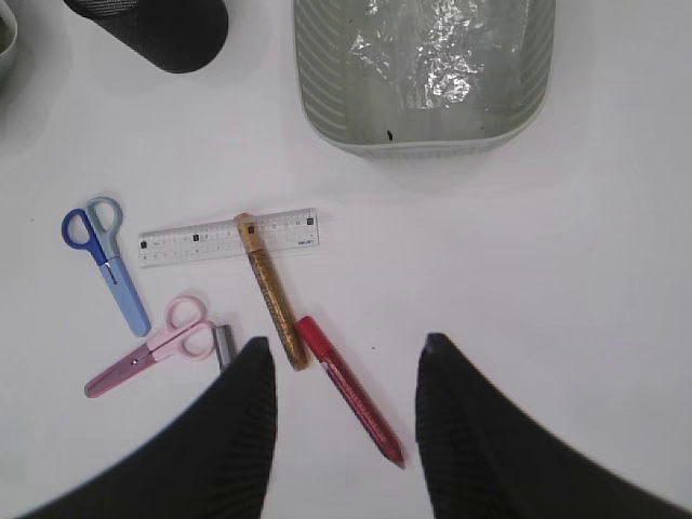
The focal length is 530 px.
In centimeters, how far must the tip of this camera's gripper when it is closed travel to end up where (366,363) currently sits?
29.0

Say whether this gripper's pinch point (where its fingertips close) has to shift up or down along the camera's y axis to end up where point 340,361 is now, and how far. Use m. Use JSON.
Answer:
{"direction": "down", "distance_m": 0.067}

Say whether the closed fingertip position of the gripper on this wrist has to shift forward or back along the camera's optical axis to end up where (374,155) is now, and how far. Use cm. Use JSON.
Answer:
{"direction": "forward", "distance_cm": 23.0}

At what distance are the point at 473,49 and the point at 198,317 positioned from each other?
0.968 ft

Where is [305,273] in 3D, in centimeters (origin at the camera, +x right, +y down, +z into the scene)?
(-3.4, 2.6, 41.5)

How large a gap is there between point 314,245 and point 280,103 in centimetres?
11.9

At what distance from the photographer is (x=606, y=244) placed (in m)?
0.372

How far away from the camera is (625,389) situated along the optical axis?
365mm

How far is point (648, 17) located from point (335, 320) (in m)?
0.311

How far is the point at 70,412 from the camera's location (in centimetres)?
45.4

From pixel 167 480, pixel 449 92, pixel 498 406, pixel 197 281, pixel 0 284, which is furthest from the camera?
pixel 0 284

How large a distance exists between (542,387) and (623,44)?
0.813 ft

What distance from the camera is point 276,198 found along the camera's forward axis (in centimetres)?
42.3

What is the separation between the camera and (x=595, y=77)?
379 mm

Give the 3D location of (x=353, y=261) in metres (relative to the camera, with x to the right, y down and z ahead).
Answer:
(0.004, 0.017, 0.408)

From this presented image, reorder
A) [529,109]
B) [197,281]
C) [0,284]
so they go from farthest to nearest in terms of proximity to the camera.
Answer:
[0,284]
[197,281]
[529,109]

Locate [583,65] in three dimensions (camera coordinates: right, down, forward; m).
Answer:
(0.167, -0.124, 0.382)

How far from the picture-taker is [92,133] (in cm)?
46.3

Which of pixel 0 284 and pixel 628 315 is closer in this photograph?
pixel 628 315

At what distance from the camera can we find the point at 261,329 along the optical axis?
420mm

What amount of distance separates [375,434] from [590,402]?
0.496 feet

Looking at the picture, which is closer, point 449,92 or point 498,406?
point 498,406

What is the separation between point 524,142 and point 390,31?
13.1 cm

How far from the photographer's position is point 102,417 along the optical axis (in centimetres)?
44.7

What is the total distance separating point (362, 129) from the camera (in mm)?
407

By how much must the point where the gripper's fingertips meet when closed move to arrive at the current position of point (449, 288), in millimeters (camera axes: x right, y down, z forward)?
(76, 11, 271)

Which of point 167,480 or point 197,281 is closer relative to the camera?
point 167,480
